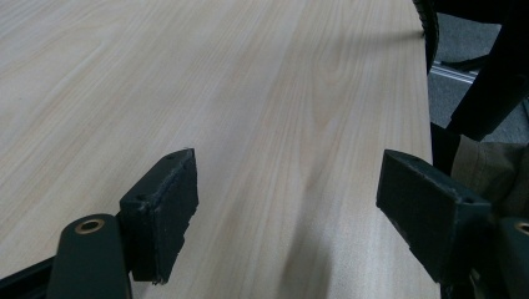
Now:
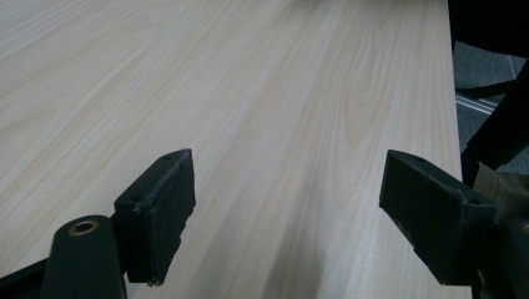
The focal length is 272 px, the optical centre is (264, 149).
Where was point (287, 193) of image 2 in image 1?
[253, 180]
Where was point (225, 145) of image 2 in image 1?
[189, 136]
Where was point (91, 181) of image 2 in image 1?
[52, 183]
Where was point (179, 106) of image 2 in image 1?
[141, 101]
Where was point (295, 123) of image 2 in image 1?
[260, 110]
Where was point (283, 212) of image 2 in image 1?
[249, 199]
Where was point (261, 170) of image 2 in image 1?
[226, 159]
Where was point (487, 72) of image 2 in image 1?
[477, 44]
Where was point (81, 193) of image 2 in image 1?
[42, 196]
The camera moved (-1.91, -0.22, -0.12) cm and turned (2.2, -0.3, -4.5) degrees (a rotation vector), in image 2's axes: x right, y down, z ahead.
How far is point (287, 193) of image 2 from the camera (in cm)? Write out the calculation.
In image 1: (253, 180)
Lens distortion: small
Without the rotation = (253, 180) rotated by (-2.2, 0.3, 4.5) degrees = (252, 190)
Parallax in x = 252 - 287 = -35 px
Pixels from centre = 252 - 264 = -12 px
Depth = (focal length * move right - pixels from centre * move ahead) / parallax = (272 * (-1.91) - (-12) * (-0.12)) / (-35) = (-519.52 - 1.44) / (-35) = -520.96 / (-35) = 14.9 cm
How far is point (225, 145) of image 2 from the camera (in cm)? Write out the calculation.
In image 1: (189, 136)
Lens distortion: small
Without the rotation = (189, 136) rotated by (-2.2, 0.3, 4.5) degrees = (191, 141)
Parallax in x = 191 - 225 = -34 px
Pixels from centre = 191 - 264 = -73 px
Depth = (focal length * move right - pixels from centre * move ahead) / parallax = (272 * (-1.91) - (-73) * (-0.12)) / (-34) = (-519.52 - 8.76) / (-34) = -528.28 / (-34) = 15.5 cm
